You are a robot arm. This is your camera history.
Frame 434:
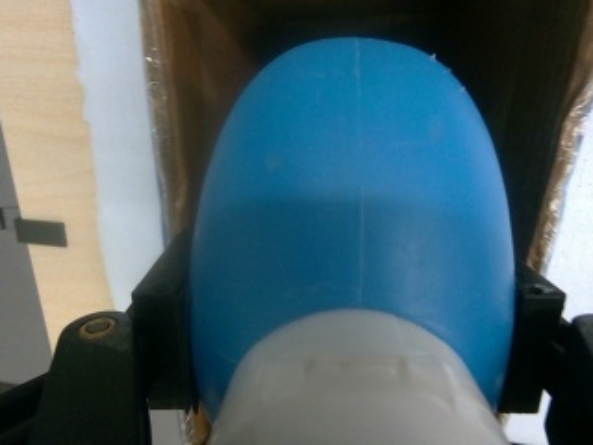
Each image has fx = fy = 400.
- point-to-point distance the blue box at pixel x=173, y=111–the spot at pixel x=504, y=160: 9.3 centimeters
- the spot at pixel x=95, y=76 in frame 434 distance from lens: 26.6 centimeters
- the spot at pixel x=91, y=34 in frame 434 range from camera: 25.8 centimeters
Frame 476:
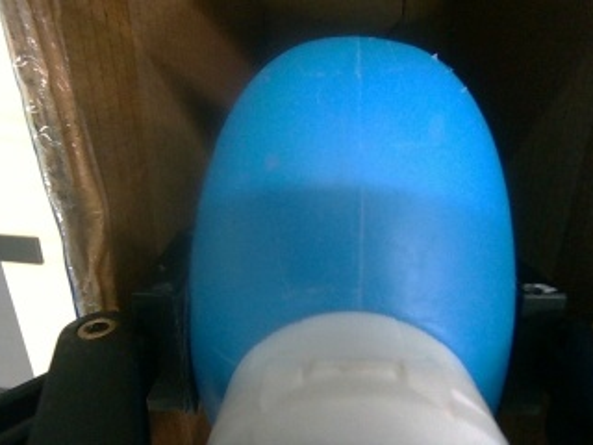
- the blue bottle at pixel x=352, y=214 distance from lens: 6.6 centimeters
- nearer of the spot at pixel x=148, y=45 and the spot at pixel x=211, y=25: the spot at pixel x=148, y=45
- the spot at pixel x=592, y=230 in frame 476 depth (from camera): 8.0 centimeters
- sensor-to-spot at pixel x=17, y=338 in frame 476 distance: 115.9 centimeters
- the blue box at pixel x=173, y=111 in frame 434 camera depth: 10.0 centimeters
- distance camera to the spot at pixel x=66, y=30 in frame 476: 6.2 centimeters
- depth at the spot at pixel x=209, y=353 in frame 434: 7.0 centimeters
